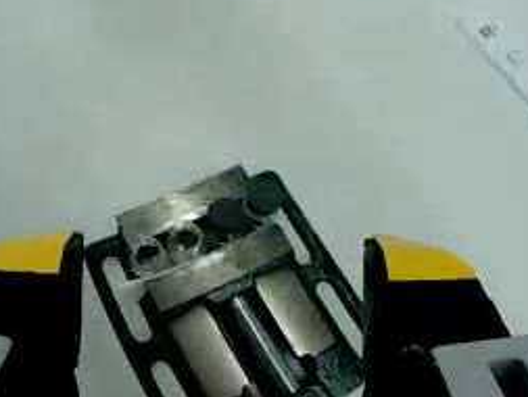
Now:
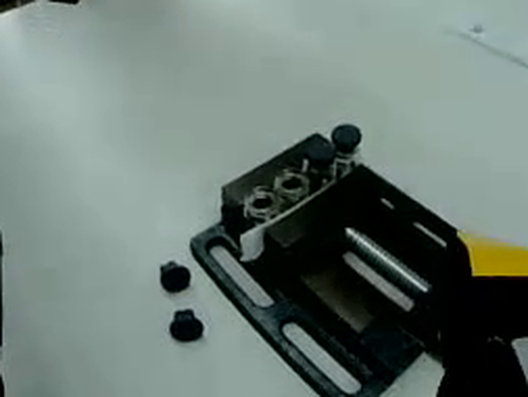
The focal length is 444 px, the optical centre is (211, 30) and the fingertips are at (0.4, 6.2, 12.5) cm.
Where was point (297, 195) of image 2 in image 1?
[188, 253]
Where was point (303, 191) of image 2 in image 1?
[196, 249]
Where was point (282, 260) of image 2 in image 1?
[159, 316]
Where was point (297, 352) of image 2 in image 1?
[160, 392]
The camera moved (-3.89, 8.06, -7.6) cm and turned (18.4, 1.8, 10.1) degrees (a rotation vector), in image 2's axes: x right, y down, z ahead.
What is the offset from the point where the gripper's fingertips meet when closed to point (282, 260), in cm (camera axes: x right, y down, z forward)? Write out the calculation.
Match in image 1: (159, 316)
Lens distortion: too large to triangulate
Depth ≈ 21.4 cm
Right of the camera ≈ 3.8 cm
Down from the camera ≈ 12.3 cm
From the fingertips = (right, down, depth) − fingertips = (3.8, 12.3, 21.4) − (0.4, 6.2, 12.5) = (3.4, 6.1, 8.9) cm
Between the fingers? no
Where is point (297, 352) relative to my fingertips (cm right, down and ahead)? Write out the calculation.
Match in image 1: (160, 392)
Lens distortion: too large to triangulate
Depth ≈ 18.7 cm
Right of the camera ≈ 4.5 cm
Down from the camera ≈ 17.0 cm
From the fingertips = (right, down, depth) − fingertips = (4.5, 17.0, 18.7) − (0.4, 6.2, 12.5) = (4.1, 10.8, 6.2) cm
Between the fingers? no
